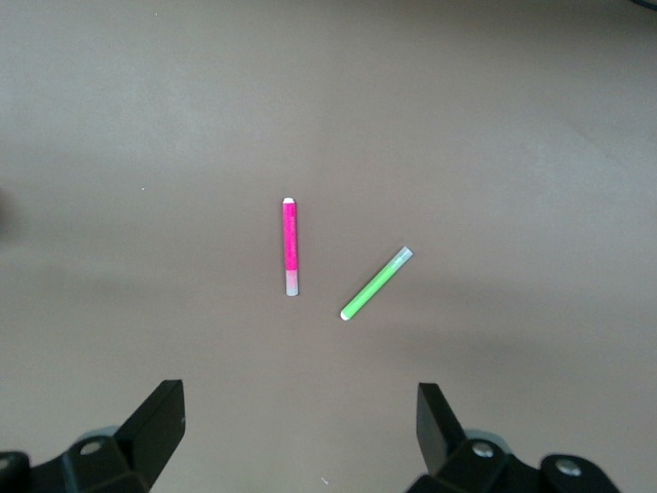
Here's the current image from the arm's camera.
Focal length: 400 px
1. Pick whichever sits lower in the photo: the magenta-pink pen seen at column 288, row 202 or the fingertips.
The fingertips are lower in the photo.
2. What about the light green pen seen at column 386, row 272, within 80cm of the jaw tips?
yes
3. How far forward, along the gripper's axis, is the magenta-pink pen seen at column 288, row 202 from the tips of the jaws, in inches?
The approach depth from the fingertips to the magenta-pink pen seen at column 288, row 202 is about 14.6in.
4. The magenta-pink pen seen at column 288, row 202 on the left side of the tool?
yes
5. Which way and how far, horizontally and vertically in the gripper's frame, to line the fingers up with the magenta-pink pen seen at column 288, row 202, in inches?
The alignment correction needed for the magenta-pink pen seen at column 288, row 202 in the gripper's own frame is 1.6in to the left and 3.0in up.
